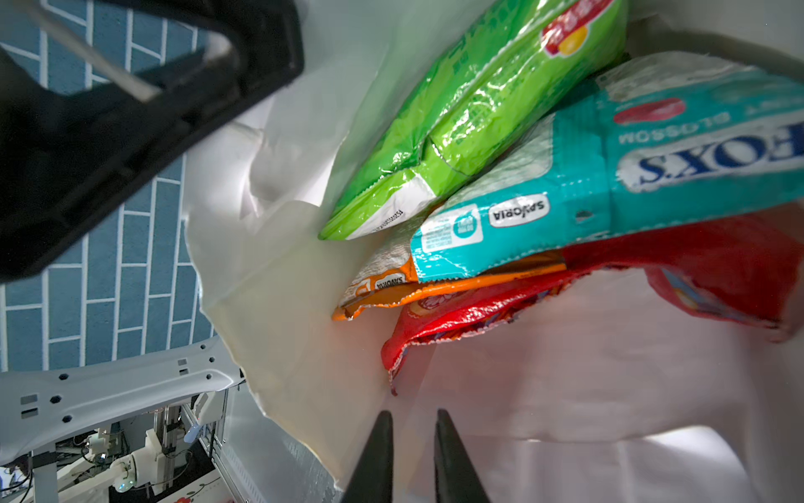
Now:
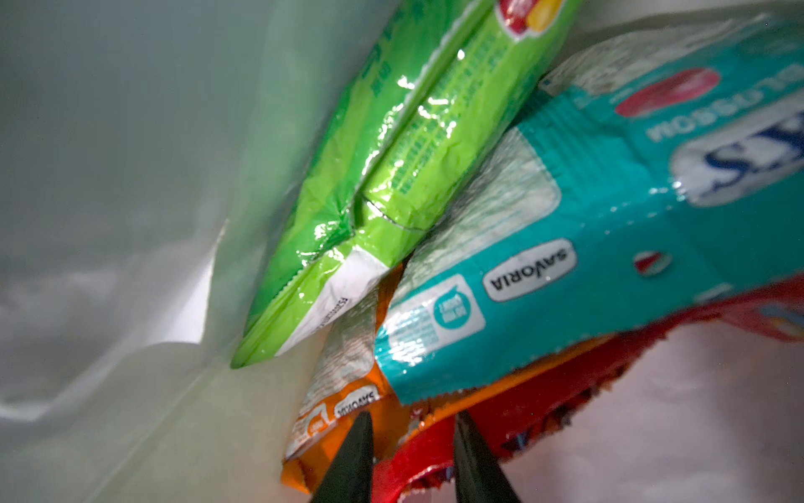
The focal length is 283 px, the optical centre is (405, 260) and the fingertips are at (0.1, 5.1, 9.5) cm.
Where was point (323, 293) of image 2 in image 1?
[388, 202]
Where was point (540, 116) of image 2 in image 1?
[570, 109]
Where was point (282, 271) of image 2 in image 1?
[365, 180]
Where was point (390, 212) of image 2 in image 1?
[445, 155]
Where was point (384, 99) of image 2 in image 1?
[459, 76]
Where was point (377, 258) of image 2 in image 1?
[429, 186]
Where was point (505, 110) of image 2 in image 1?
[538, 102]
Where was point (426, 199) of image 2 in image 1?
[472, 152]
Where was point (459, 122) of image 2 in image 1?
[503, 103]
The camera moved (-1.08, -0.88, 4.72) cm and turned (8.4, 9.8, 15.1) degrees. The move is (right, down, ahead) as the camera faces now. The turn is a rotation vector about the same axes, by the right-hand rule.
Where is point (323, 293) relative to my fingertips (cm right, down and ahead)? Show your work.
Match in image 1: (388, 202)
Lens distortion: small, but non-square pixels can throw off triangulation
Estimated depth ≈ 10.6 cm
Right of the camera = (x − centre x) × depth / focal length = (323 − 405) × 10.6 / 283 = -3.1 cm
Down from the camera = (y − centre y) × depth / focal length = (293 − 260) × 10.6 / 283 = 1.2 cm
From the fingertips = (right, down, depth) − fingertips = (-3.1, 1.2, 10.6) − (0.1, 5.1, 9.5) = (-3.2, -3.9, 1.1) cm
Between the fingers? no
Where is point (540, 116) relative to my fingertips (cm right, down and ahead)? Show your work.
Match in image 1: (570, 109)
Lens distortion: small
With the camera's turn undone = (570, 109) rotated by (-8.4, -9.8, -15.1) degrees = (469, 140)
Parallax in x = 469 − 540 = -71 px
Pixels from centre = 469 − 405 = 64 px
Depth = (focal length × move right − pixels from centre × move ahead) / parallax = (283 × (-1.08) − 64 × 4.72) / (-71) = (-305.64 − 302.08) / (-71) = -607.72 / (-71) = 8.6 cm
Right of the camera ≈ 4.1 cm
Down from the camera ≈ -4.1 cm
From the fingertips = (right, down, depth) − fingertips = (4.1, -4.1, 8.6) − (0.1, 5.1, 9.5) = (4.0, -9.2, -0.9) cm
Between the fingers? no
